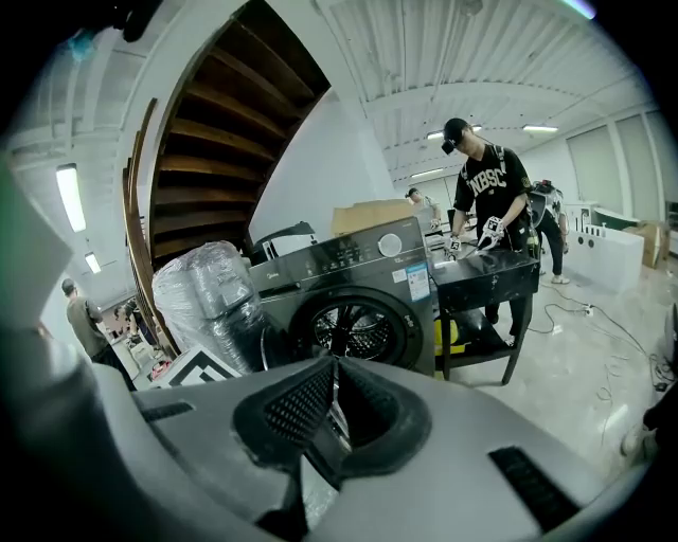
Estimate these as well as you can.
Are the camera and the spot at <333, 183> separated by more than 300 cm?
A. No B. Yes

A

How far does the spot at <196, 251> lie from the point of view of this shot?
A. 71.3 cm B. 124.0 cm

A

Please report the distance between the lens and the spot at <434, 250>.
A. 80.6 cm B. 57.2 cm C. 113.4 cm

C

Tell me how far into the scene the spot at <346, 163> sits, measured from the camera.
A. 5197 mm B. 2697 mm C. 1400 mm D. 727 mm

C

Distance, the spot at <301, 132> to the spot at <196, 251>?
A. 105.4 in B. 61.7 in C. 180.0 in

B

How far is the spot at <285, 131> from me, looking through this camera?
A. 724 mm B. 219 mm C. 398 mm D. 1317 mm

D

